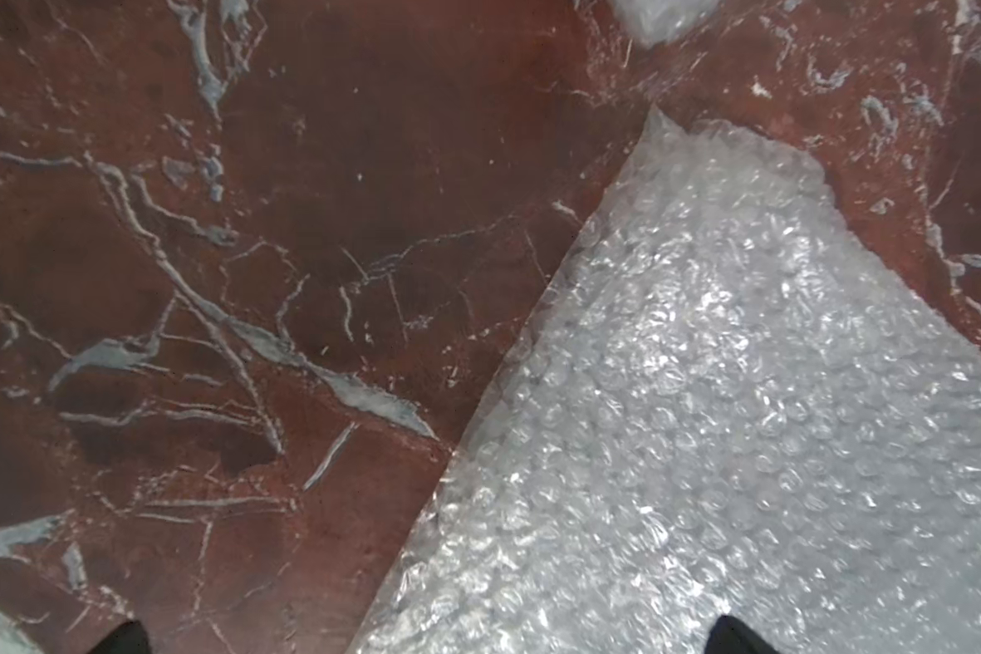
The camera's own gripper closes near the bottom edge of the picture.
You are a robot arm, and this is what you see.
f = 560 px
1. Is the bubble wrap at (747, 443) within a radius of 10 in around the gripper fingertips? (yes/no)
Yes
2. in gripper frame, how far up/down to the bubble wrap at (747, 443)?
Down by 1.0 in
